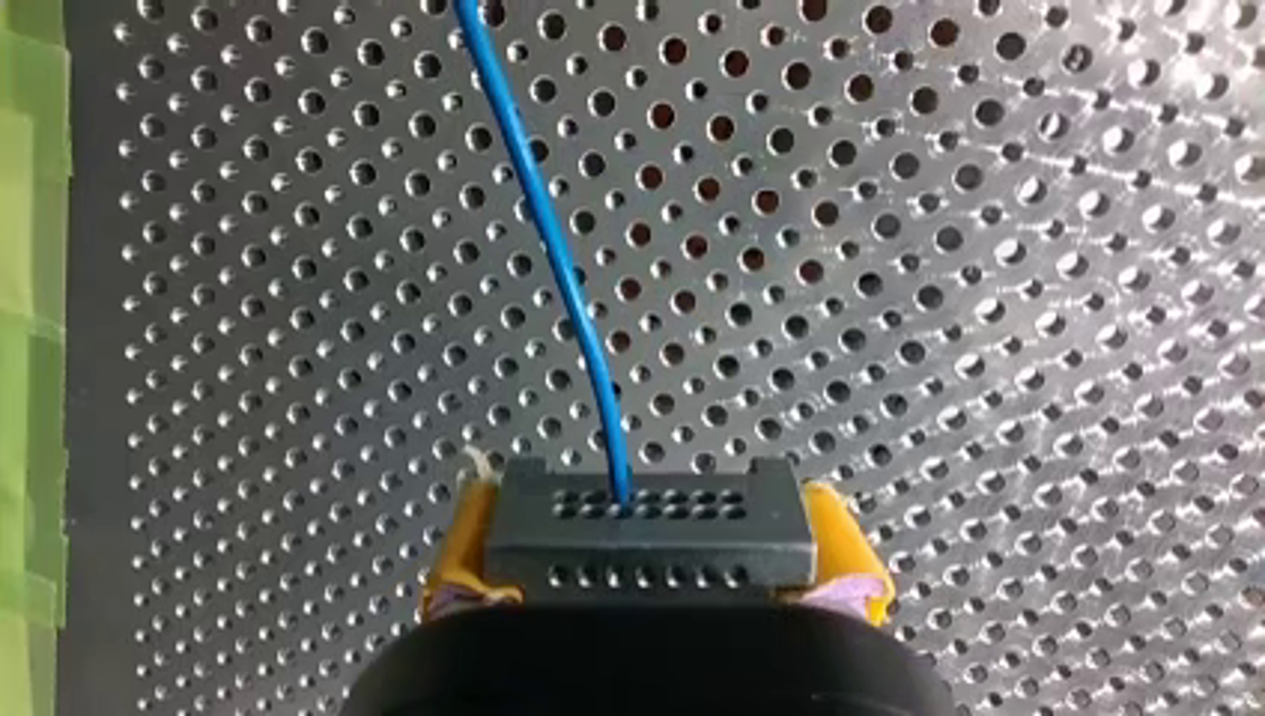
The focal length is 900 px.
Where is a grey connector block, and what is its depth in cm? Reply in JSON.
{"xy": [708, 538], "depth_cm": 11.0}
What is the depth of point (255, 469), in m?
0.37
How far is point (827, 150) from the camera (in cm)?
29.2
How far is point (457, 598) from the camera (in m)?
0.11
